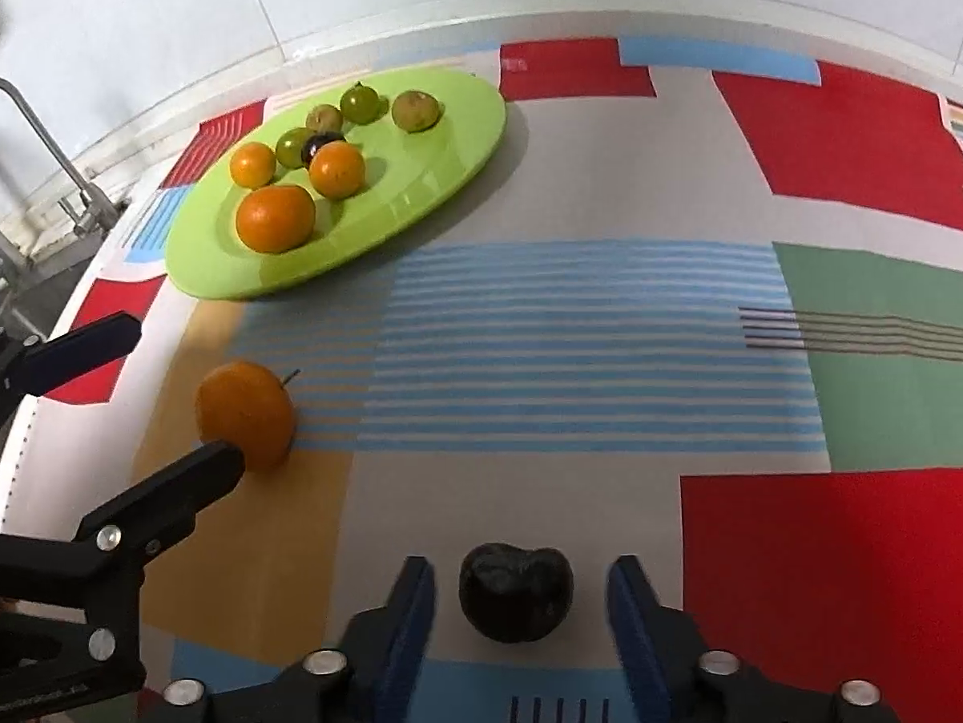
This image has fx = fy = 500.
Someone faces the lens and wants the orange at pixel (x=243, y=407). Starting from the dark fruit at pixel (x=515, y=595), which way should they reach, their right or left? right
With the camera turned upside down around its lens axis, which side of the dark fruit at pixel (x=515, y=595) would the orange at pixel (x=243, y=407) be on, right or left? right
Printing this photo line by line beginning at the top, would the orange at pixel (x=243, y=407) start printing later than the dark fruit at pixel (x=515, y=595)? no
